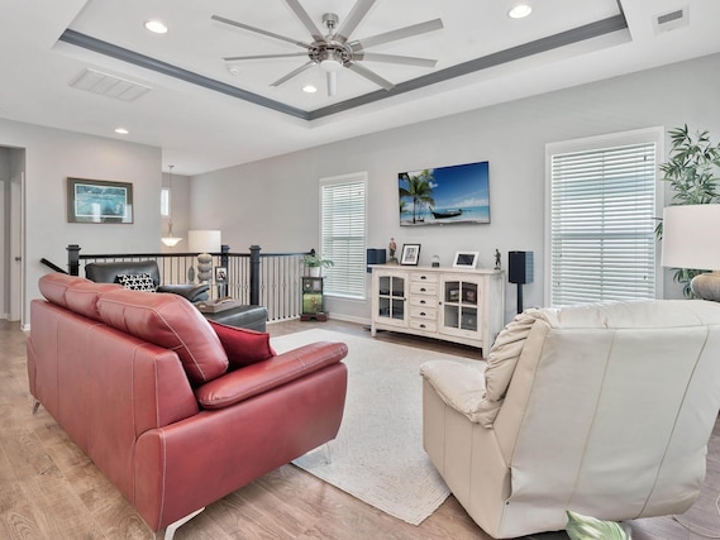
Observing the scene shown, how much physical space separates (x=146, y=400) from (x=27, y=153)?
565cm

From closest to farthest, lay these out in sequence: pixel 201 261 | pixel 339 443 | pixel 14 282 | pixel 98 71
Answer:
1. pixel 339 443
2. pixel 98 71
3. pixel 201 261
4. pixel 14 282

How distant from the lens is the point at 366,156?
5793 mm

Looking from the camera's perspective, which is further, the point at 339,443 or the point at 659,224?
the point at 659,224

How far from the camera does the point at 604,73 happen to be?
3.70 metres

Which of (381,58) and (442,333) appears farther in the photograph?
(442,333)

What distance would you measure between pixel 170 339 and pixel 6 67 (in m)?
3.86

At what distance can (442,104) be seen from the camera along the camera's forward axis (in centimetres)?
451

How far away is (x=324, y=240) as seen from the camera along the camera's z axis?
645 centimetres

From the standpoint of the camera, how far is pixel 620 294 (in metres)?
3.78

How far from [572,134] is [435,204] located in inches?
63.6

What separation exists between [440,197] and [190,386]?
4006 millimetres

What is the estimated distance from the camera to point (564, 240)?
13.5ft

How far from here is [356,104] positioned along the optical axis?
16.3 feet

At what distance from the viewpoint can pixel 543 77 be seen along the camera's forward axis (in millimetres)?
3784

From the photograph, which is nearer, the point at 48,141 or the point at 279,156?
the point at 48,141

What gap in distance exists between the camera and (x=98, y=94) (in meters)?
4.27

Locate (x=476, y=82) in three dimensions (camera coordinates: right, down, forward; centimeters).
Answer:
(112, -180, 394)

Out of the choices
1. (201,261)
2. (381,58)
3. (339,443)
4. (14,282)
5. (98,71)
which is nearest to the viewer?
(339,443)

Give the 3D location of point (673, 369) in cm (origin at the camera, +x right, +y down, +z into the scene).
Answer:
(104, 33, 135)

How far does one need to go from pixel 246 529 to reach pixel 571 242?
12.3ft

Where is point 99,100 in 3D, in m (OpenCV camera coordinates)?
(-2.85, -1.85, 4.46)

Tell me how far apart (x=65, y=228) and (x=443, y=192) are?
17.0ft
